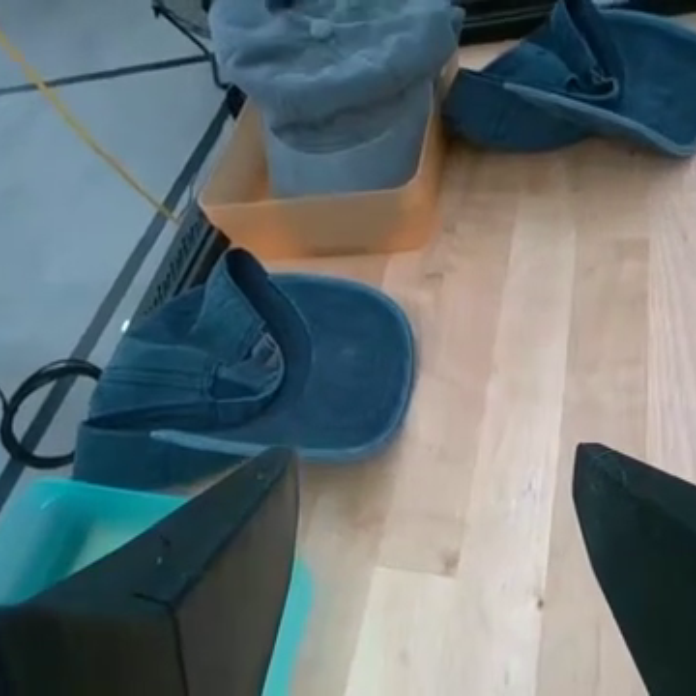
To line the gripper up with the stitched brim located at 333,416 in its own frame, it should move 3cm to the left and 12cm down.
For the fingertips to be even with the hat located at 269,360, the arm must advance 33cm.
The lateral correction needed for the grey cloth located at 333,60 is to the left.
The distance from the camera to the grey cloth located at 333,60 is 48cm.
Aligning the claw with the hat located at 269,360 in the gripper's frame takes 8cm to the left and 10cm down.
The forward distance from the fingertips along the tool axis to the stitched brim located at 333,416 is 27cm.
